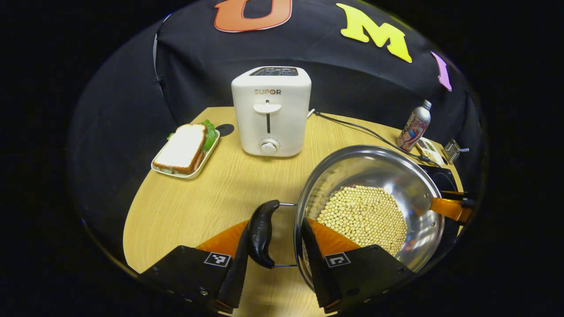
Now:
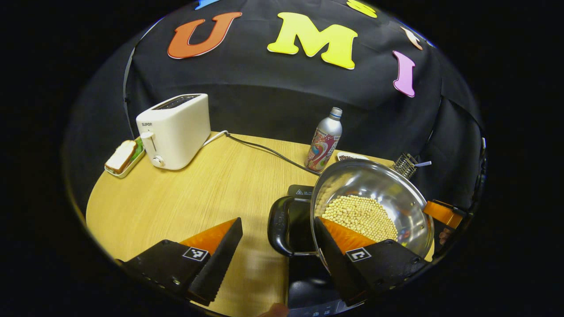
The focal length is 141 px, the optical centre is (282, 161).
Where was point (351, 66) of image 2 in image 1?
[410, 60]
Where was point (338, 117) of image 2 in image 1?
[428, 108]
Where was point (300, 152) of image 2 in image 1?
[388, 133]
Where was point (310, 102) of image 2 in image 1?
[383, 87]
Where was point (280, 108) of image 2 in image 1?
[359, 90]
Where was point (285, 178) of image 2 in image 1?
hidden
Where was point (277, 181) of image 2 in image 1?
hidden
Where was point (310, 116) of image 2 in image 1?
[383, 100]
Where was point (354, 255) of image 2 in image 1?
on the gripper
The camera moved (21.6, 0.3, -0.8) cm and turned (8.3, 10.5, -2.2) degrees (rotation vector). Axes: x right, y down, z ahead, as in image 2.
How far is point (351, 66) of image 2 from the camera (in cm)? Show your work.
In image 1: (410, 60)
Lens distortion: too large to triangulate
Estimated depth ≈ 37.7 cm
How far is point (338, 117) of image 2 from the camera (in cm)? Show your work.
In image 1: (428, 108)
Lens distortion: too large to triangulate
Estimated depth ≈ 27.3 cm
